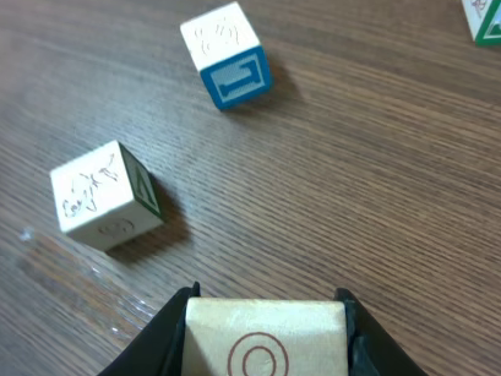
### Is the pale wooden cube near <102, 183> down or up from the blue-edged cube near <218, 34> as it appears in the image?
down

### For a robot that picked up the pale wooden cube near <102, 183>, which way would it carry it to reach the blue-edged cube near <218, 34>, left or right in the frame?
right

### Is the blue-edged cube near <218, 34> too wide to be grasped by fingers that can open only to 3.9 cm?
no

